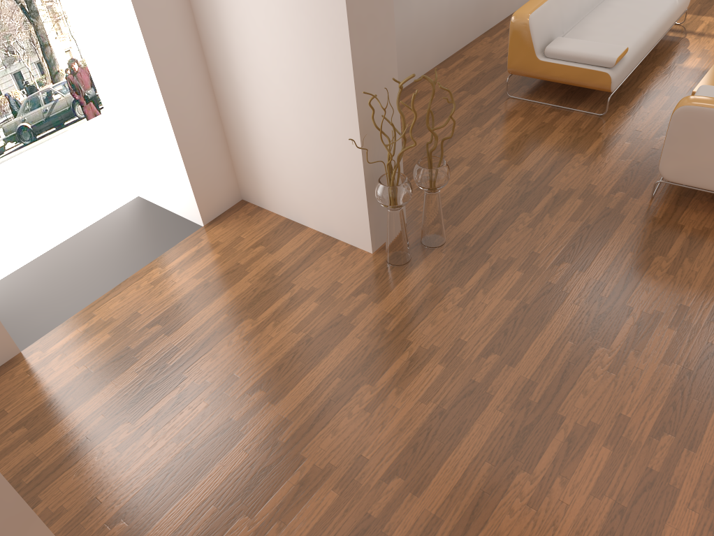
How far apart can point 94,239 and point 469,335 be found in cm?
270

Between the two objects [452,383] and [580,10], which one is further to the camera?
[580,10]

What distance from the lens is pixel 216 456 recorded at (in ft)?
8.87

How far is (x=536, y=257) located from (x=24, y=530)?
275cm

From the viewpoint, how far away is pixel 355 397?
287cm

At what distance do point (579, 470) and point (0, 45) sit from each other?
4.88 meters

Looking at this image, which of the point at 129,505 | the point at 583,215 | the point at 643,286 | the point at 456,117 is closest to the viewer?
the point at 129,505

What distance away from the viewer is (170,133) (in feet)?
11.9

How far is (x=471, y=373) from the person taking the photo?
2.91 m

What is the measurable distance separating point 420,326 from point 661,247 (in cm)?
146

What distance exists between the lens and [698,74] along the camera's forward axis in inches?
196

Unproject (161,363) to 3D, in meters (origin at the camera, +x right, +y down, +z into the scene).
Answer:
(-1.00, 0.48, 3.16)

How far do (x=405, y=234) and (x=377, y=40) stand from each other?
1.03m

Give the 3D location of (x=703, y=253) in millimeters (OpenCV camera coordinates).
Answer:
(1888, -80, 3379)

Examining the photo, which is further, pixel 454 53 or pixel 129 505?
pixel 454 53

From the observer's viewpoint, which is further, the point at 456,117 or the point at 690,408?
the point at 456,117

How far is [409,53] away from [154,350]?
10.9 feet

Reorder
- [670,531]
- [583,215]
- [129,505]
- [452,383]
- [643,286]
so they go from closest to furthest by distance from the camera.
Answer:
[670,531] → [129,505] → [452,383] → [643,286] → [583,215]

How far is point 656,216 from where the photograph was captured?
3.66m

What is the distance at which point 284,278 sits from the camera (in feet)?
11.7

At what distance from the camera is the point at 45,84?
504 centimetres

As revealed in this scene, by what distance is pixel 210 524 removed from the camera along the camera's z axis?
97.1 inches

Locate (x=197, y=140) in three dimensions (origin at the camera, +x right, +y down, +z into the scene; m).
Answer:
(-0.97, -0.77, 3.76)
